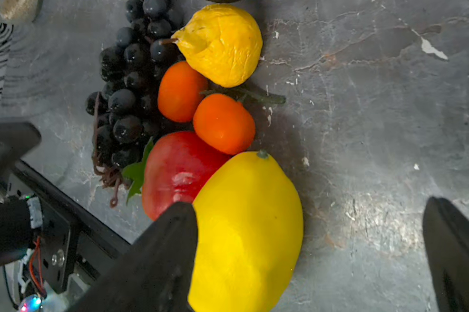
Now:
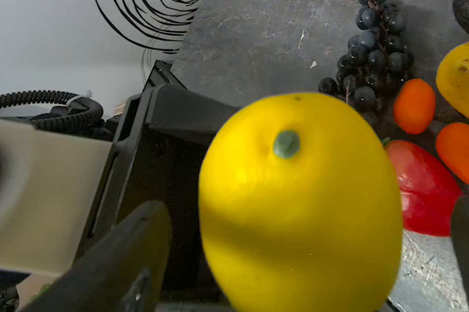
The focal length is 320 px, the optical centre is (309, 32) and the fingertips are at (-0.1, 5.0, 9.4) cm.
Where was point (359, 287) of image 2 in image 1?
out of view
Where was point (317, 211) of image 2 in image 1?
out of view
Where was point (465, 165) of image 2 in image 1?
[220, 136]
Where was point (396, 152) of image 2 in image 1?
[157, 150]
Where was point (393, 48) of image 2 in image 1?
[156, 37]
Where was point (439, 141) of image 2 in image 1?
[195, 121]
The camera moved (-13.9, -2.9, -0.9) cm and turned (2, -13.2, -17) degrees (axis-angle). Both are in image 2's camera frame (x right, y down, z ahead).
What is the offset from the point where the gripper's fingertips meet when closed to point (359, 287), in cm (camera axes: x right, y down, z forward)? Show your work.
In image 1: out of view, so can't triangulate
Depth ≈ 8.2 cm
Right of the camera ≈ 1.3 cm
Down from the camera ≈ 6.1 cm
From the fingertips = (right, down, depth) − fingertips = (1.3, 6.1, 8.2) − (-0.1, 5.0, 9.4) = (1.4, 1.1, -1.2) cm
Would the fingertips close on that exact spot? yes
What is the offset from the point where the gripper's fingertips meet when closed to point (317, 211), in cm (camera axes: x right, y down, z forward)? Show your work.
In image 1: out of view, so can't triangulate
Depth ≈ 7.8 cm
Right of the camera ≈ 0.2 cm
Down from the camera ≈ 4.1 cm
From the fingertips = (right, down, depth) − fingertips = (0.2, 4.1, 7.8) − (-0.1, 5.0, 9.4) = (0.3, -0.9, -1.6) cm
Would the fingertips close on that exact spot? maybe
